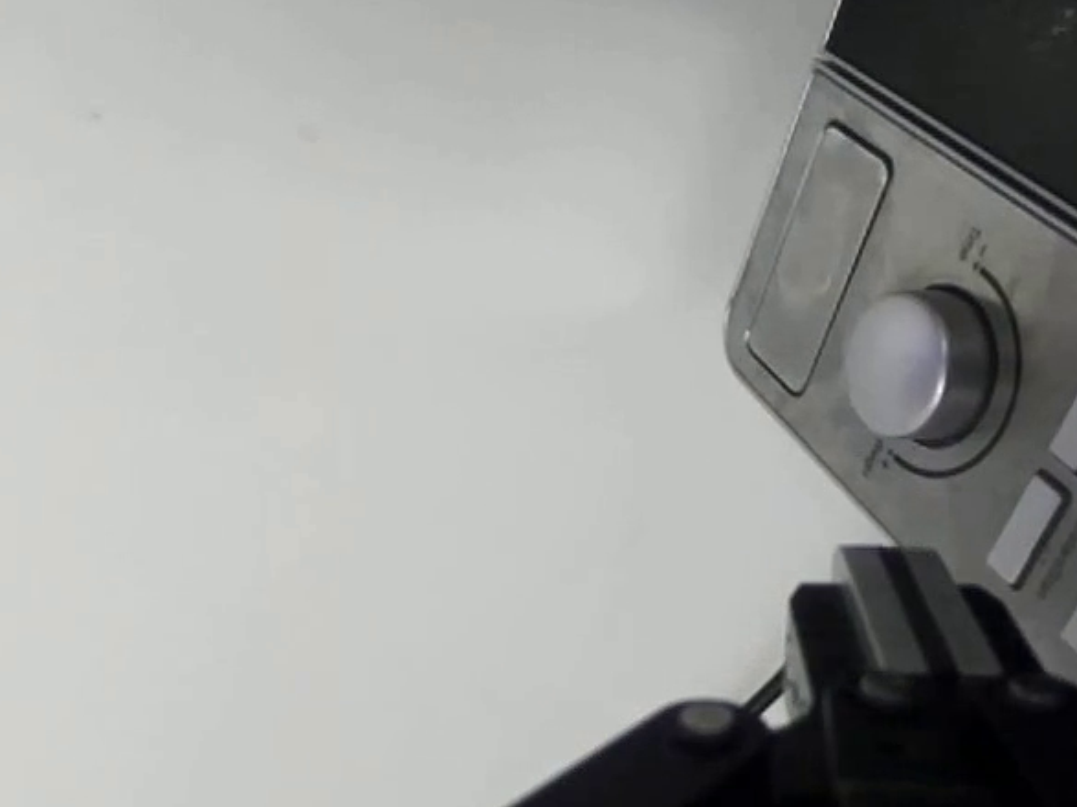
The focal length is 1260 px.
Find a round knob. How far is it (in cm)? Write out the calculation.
Position in the image: (920, 354)
Endpoints: (844, 365), (993, 365)
Apparent span = 993 - 844 = 149 px
True span ≈ 3.1 cm
Distance from the camera = focal length × true span / apparent span = 1260 × 3.1 / 149 = 26.2 cm
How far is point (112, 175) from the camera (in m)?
0.25
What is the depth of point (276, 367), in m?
0.29
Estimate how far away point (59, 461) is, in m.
0.28
